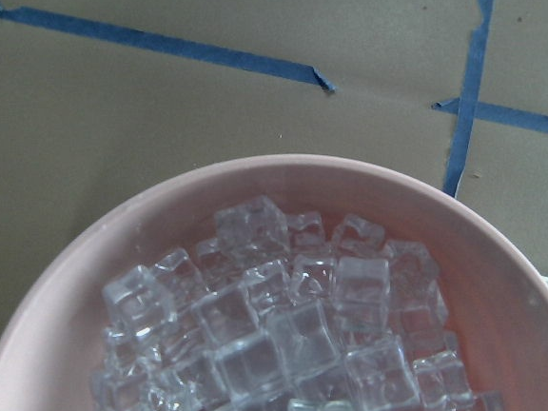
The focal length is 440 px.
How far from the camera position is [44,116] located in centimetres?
24.9

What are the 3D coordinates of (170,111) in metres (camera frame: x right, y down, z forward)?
(-0.058, -0.053, 0.249)

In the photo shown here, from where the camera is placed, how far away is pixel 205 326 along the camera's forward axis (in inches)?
7.09

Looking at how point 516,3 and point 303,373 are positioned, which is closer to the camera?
point 303,373

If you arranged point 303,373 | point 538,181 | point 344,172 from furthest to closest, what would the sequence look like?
point 538,181 > point 303,373 > point 344,172

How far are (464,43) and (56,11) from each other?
9.26 inches

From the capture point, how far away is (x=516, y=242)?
245mm

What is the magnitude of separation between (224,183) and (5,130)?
16.7 cm

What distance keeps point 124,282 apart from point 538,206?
22.3cm

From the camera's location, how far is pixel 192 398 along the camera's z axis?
17.6 centimetres

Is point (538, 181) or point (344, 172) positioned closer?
point (344, 172)

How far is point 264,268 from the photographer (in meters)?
0.182

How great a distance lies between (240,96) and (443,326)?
0.523 feet

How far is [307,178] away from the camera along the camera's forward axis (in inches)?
6.15

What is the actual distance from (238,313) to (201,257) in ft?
0.091

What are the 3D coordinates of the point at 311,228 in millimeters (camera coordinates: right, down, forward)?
(16, 10, 184)

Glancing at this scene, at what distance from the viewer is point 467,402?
0.574ft

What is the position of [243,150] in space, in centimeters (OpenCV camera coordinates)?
(-1.7, -3.1, 24.8)

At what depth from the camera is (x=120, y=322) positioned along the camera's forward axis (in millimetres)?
178

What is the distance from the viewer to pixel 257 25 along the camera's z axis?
253mm

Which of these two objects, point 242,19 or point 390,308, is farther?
point 242,19

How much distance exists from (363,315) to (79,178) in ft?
0.561

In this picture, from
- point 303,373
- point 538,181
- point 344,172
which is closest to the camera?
point 344,172
